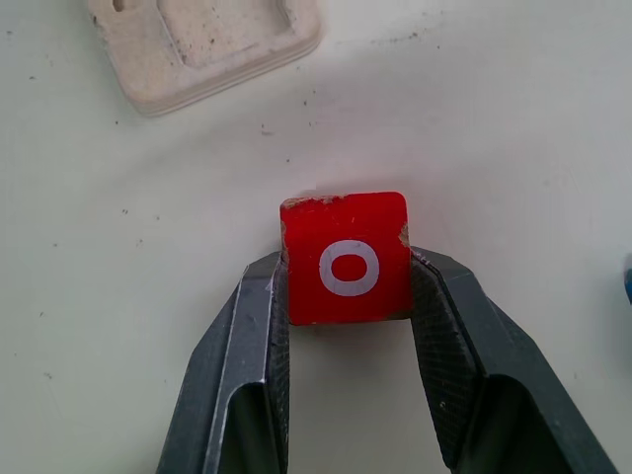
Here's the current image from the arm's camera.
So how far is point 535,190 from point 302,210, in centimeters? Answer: It's about 6.8 centimeters.
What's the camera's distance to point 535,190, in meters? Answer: It's about 0.110 meters away.
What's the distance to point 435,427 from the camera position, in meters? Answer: Roughly 0.075 meters from the viewpoint.
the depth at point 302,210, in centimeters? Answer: It's roughly 9.4 centimeters from the lens.
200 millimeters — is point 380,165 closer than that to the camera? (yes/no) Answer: yes
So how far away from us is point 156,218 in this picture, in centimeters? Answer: 11.1 centimeters.
